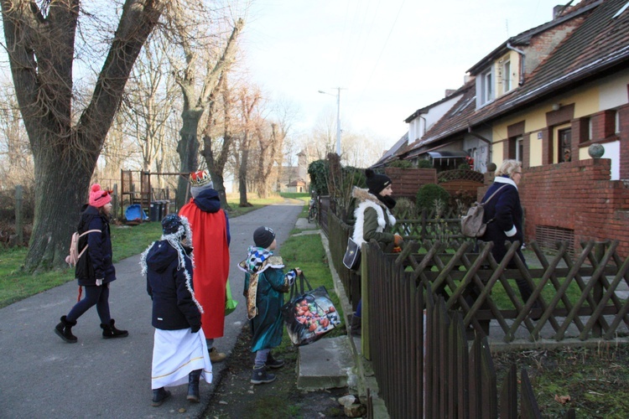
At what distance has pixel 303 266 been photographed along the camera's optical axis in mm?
10602

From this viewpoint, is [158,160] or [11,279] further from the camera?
[158,160]

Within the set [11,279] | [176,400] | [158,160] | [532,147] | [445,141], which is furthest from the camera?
[158,160]

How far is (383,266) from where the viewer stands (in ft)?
11.7

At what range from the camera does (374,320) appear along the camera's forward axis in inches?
159

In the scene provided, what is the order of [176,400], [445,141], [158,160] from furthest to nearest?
[158,160], [445,141], [176,400]

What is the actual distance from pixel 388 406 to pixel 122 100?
9.39 meters

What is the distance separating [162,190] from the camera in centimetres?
3481

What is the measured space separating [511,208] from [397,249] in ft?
4.71

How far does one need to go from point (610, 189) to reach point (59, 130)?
10.4 m

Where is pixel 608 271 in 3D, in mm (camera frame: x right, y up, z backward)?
(2728, -580, -4703)

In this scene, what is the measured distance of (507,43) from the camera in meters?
15.7

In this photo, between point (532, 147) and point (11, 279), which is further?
point (532, 147)

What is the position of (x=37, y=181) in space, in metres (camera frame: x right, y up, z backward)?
(-5.78, 0.59, -10.57)

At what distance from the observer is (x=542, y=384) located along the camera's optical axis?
391cm

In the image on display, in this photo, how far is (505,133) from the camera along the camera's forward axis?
1591cm

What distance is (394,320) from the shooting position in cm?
322

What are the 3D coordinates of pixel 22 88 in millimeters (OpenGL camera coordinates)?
(-5595, 2320, -9703)

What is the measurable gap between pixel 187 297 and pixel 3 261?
32.3ft

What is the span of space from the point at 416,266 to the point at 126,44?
849 centimetres

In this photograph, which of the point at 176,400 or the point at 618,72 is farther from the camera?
the point at 618,72

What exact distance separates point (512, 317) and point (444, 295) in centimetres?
68

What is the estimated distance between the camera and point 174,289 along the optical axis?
4.08 metres
